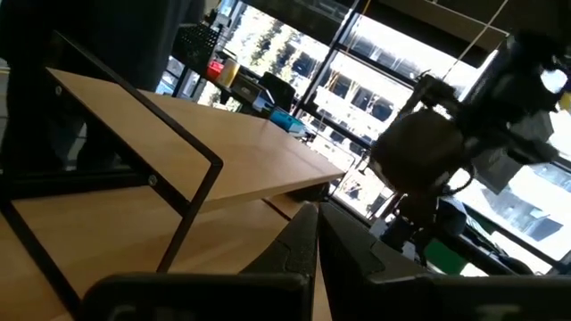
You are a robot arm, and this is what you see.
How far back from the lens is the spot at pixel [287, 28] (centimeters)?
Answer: 320.1
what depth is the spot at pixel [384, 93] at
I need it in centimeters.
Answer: 299.0
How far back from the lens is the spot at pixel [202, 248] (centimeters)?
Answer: 38.1
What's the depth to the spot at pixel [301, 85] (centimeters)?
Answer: 325.3
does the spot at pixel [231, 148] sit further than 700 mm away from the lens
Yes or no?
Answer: no
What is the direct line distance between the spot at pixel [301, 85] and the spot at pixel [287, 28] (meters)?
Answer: 0.645
